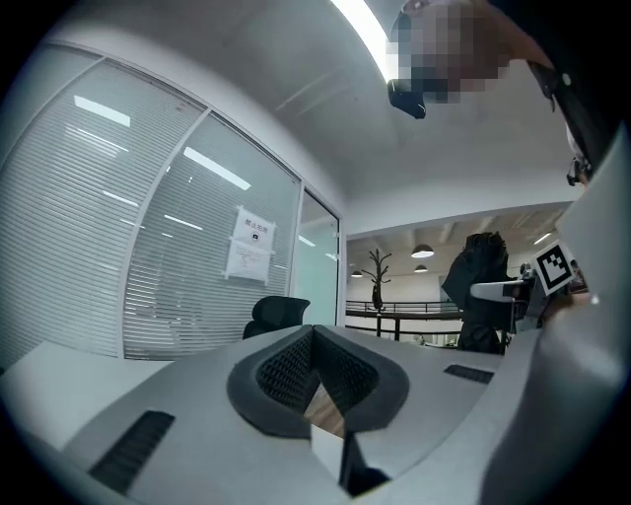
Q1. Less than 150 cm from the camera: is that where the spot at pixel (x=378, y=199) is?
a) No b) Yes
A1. a

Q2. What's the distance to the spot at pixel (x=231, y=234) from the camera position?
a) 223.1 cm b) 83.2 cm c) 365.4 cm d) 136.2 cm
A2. b

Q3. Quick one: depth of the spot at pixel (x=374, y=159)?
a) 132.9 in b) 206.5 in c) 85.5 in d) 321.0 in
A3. c

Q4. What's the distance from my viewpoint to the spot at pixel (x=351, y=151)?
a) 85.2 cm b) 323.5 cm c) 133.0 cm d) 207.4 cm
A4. d

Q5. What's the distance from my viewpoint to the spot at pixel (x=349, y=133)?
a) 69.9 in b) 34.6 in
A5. a

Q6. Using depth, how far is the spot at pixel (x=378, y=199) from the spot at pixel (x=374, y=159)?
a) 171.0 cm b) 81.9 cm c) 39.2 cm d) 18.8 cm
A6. b

